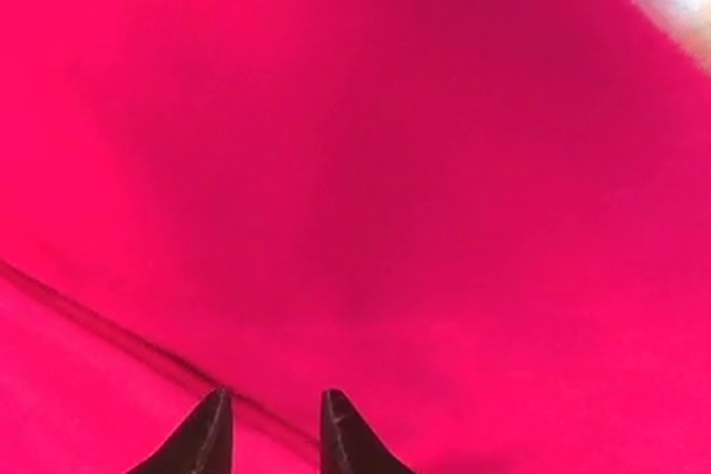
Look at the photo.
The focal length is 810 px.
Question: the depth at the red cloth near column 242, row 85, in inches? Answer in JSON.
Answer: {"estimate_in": 5.5}

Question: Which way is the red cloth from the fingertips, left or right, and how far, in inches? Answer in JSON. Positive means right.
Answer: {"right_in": -0.2}

